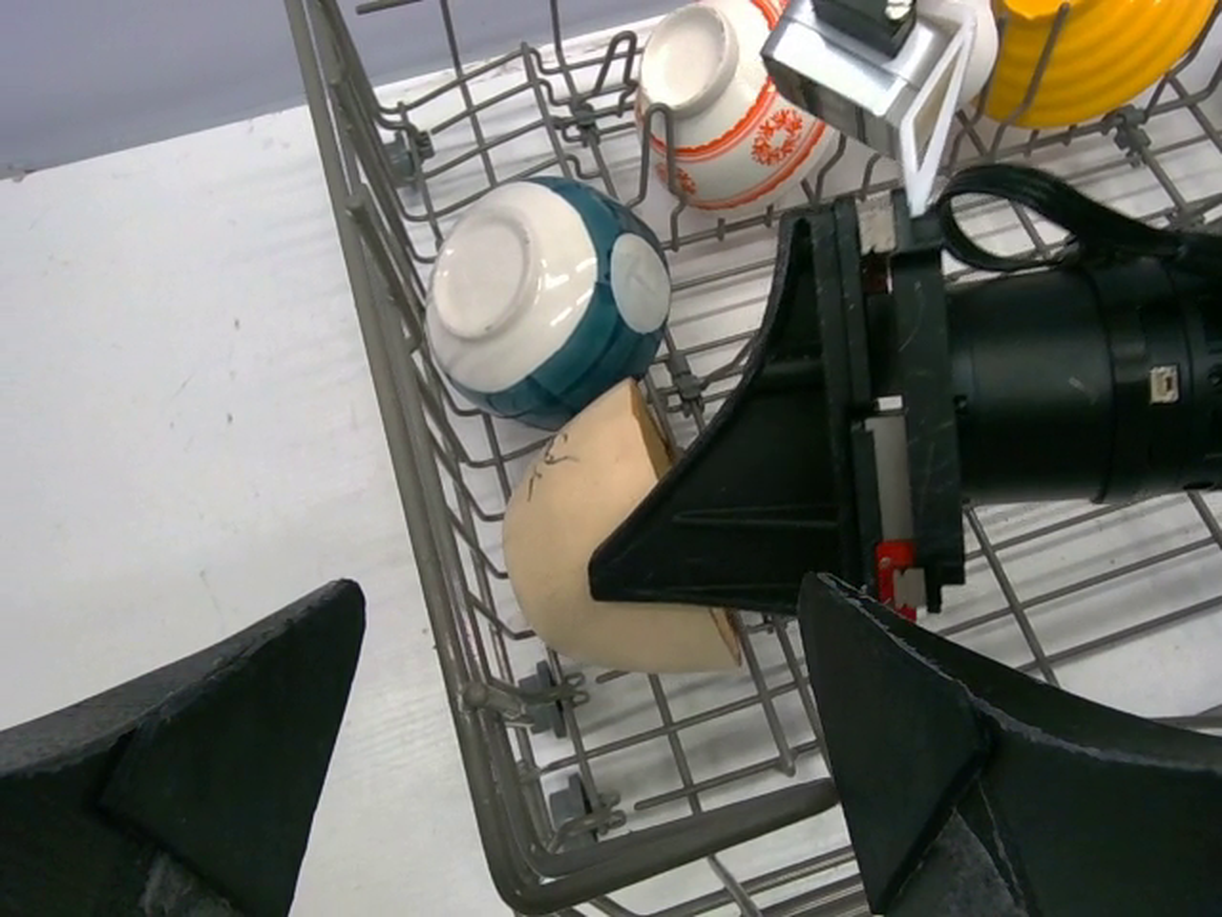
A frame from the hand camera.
[request] What's the teal-and-white bowl's width? Report lengths in mm. Tell me briefly.
[reply] The physical width of the teal-and-white bowl comes out to 100 millimeters.
[request] Let me know the depth of the teal-and-white bowl. Report lengths in mm. Tell me briefly.
[reply] Looking through the camera, the teal-and-white bowl is about 287 millimeters away.
